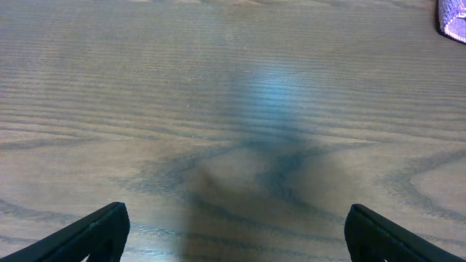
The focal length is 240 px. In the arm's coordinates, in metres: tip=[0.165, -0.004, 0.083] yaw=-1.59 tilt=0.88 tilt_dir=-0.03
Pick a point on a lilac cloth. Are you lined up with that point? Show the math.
Lilac cloth: at (453, 14)
Going straight down, the gripper lands at: (229, 226)
Error right in the picture ≈ 0.261 m
Error up in the picture ≈ 0.236 m
Picture right, in the arm's axes = (cos(yaw), sin(yaw)) = (cos(-1.59), sin(-1.59)) = (-0.019, -1.000)
Picture up, in the arm's axes = (-sin(yaw), cos(yaw)) = (1.000, -0.019)
Move = error right * picture right + error up * picture up = 0.261 * (-0.019, -1.000) + 0.236 * (1.000, -0.019) = (0.231, -0.265) m
Target = tip + move = (0.165, -0.004) + (0.231, -0.265) = (0.396, -0.269) m
Distance to move = sqrt(0.231^2 + (-0.265)^2) = 0.352 m
Lined up (within 0.02 m)? 0.352 >= 0.02, so no
